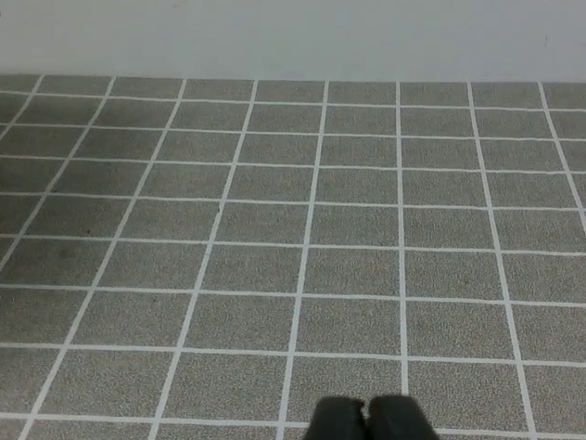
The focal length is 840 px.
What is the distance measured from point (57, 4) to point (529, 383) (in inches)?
15.73

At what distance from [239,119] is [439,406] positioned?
0.267 meters

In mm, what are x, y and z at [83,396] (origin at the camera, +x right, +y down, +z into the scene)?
(-83, 70, 339)

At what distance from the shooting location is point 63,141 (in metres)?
0.514

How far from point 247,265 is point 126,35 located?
24.2 cm

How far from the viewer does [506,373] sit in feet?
1.124

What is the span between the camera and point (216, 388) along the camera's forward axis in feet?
1.115

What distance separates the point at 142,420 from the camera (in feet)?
1.071

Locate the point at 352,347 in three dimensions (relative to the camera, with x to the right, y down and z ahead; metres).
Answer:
(0.026, 0.055, 0.358)

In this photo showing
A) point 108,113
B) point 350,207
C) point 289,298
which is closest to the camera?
point 289,298

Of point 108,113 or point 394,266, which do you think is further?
point 108,113

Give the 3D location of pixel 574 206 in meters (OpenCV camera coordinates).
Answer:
(0.152, -0.007, 0.447)

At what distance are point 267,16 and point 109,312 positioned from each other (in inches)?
10.30

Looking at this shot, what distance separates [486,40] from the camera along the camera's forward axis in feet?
1.850

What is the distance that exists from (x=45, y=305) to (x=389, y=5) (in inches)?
11.86

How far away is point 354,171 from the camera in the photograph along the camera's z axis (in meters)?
0.482

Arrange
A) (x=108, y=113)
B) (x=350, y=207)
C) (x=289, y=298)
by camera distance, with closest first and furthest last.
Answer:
1. (x=289, y=298)
2. (x=350, y=207)
3. (x=108, y=113)

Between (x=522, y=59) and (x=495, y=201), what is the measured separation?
0.531ft

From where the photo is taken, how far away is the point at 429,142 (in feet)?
1.667

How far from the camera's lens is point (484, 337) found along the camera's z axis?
36.2 centimetres

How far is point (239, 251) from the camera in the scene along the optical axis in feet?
1.372

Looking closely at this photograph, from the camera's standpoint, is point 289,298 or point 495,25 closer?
point 289,298

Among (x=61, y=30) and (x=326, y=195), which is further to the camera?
(x=61, y=30)
